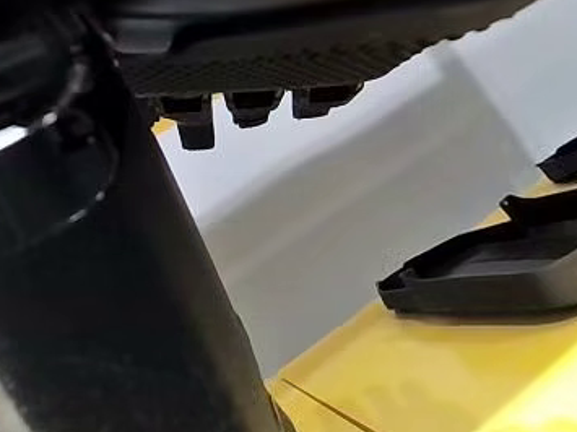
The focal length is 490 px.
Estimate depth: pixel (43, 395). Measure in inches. Roughly 2.3 inches.
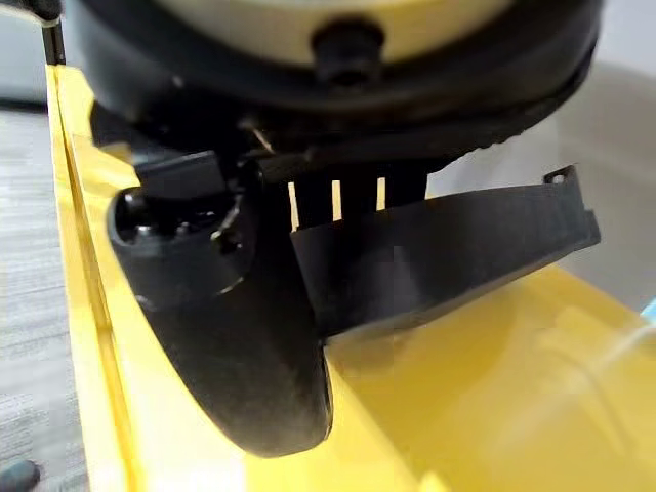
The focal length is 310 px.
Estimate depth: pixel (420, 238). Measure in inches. Roughly 3.7 inches.
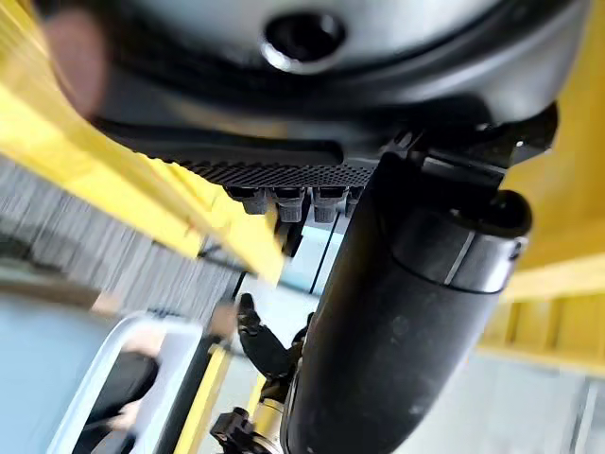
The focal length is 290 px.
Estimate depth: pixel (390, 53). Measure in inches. Roughly 1.8 inches.
